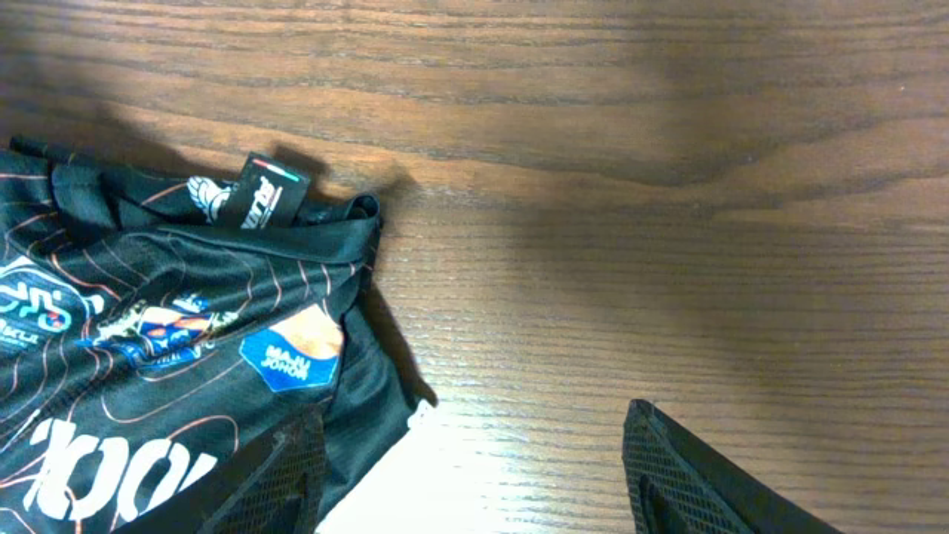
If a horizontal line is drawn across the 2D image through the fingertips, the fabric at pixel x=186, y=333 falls above it.
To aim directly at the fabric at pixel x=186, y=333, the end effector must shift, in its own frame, down.
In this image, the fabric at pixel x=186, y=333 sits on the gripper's left.
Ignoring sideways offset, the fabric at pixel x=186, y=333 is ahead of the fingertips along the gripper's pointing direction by 8.4 centimeters.
